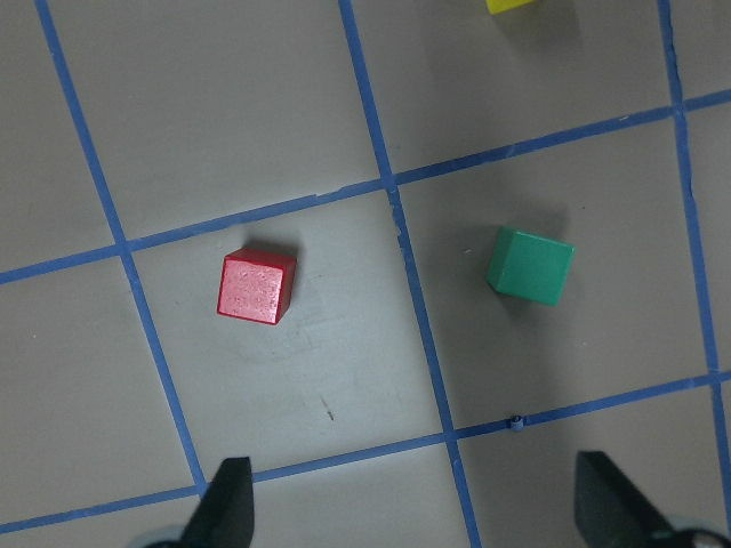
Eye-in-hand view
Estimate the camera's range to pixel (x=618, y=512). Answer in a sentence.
The distance from the camera to pixel (x=618, y=512) is 11.9 cm.
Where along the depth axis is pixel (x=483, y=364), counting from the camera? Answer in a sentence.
Looking through the camera, pixel (x=483, y=364) is about 46.9 cm away.
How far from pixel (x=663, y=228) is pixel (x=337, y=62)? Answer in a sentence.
The real-world distance between pixel (x=337, y=62) and pixel (x=663, y=228) is approximately 30.2 cm.
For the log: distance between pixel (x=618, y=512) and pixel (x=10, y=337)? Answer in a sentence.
The real-world distance between pixel (x=618, y=512) and pixel (x=10, y=337) is approximately 51.9 cm.
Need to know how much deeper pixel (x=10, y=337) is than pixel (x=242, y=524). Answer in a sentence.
Depth-wise, pixel (x=10, y=337) exceeds pixel (x=242, y=524) by 34.0 cm.
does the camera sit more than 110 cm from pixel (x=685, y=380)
no
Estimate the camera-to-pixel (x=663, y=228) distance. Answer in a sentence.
The z-distance from the camera to pixel (x=663, y=228) is 44.3 cm.
